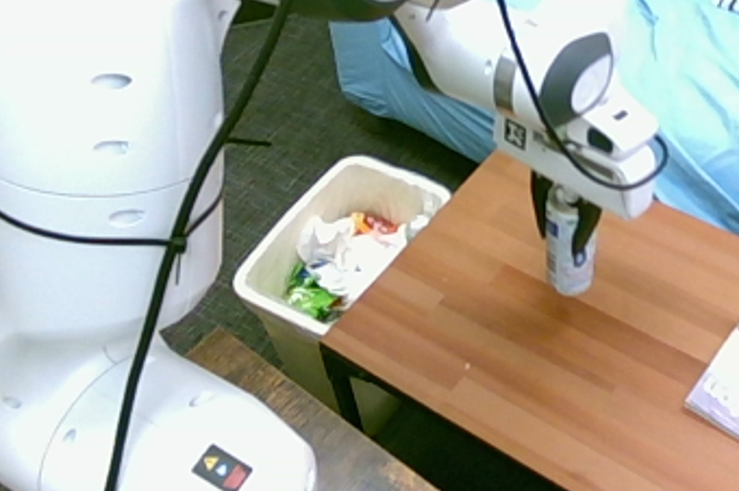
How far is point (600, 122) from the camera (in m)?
0.85
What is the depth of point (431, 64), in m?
0.79
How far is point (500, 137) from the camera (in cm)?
98.4
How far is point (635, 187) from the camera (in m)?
0.86
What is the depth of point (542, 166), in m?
0.95
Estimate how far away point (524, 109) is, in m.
0.76
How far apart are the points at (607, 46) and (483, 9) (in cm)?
11.7
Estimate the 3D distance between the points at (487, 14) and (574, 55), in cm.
9.3
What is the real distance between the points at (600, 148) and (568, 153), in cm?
6.9
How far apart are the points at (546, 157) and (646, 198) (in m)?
0.12
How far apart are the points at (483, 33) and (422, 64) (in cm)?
6.6
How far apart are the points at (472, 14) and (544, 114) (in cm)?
11.4
